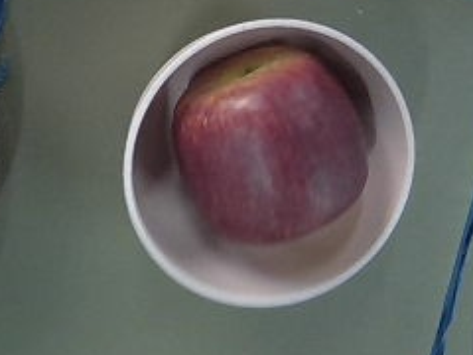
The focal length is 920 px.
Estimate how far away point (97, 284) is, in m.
0.422
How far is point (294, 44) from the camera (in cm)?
37.6
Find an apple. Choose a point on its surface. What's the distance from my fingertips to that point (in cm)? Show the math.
Where the fingertips would meet: at (198, 285), depth ~ 15.9 cm
Apple: at (267, 123), depth ~ 35.0 cm
Ahead = object depth - fingertip depth = 35.0 - 15.9 = 19.1 cm
Right of the fingertips ~ 4.0 cm
Down from the fingertips ~ -1.5 cm
Total distance = sqrt(ahead**2 + right**2 + down**2) = sqrt(19.1**2 + 4.0**2 + (-1.5)**2) = 19.6 cm
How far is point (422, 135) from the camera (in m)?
0.430
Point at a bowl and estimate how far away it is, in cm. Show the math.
Position in the image: (231, 273)
Edges: (125, 162), (412, 162)
Size in the image = 412 - 125 = 287 px
Real size ~ 11.7 cm
Distance from the camera = focal length * real size / size in the image = 920 * 11.7 / 287 = 37.5 cm
